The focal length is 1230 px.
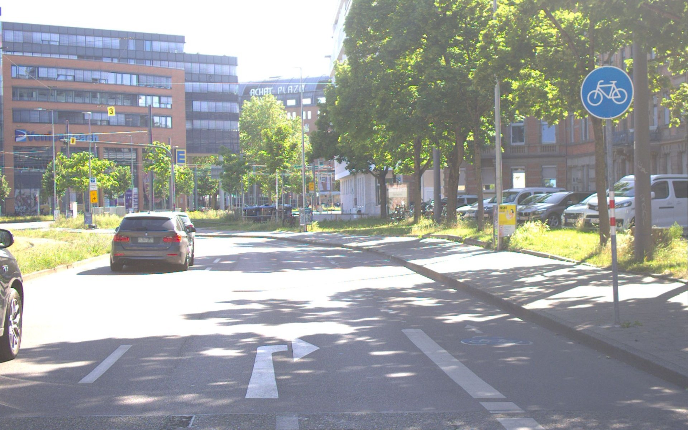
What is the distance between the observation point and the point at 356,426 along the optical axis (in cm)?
855

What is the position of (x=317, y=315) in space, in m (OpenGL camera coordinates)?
(-0.35, -1.51, -17.88)

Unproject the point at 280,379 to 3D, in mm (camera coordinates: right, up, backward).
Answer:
(-553, -1505, -11023)

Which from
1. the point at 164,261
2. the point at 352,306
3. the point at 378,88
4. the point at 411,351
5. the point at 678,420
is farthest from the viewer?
the point at 378,88

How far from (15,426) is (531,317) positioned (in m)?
9.58

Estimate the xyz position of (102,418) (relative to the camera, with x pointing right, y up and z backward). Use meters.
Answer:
(-1.74, -1.50, -8.90)

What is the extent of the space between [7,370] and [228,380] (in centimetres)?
207

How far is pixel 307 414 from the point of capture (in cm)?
919

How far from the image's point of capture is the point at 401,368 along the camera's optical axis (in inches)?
467

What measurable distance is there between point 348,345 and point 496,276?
10588 millimetres

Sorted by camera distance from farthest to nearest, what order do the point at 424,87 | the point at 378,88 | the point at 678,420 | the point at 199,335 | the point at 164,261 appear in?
the point at 378,88 → the point at 424,87 → the point at 164,261 → the point at 199,335 → the point at 678,420

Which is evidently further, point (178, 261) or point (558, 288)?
point (178, 261)

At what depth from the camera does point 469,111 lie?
143ft

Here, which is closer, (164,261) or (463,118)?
(164,261)

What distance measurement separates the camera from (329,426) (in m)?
8.58

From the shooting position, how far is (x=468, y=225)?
50.2 m

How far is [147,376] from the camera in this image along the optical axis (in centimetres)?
1128

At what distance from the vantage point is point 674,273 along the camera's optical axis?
68.4ft

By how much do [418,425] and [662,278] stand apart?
12855mm

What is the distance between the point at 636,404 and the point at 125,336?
717 cm

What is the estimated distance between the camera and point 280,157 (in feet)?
238

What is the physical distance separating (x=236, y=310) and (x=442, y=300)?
12.6 ft

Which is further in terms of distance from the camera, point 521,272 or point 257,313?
point 521,272
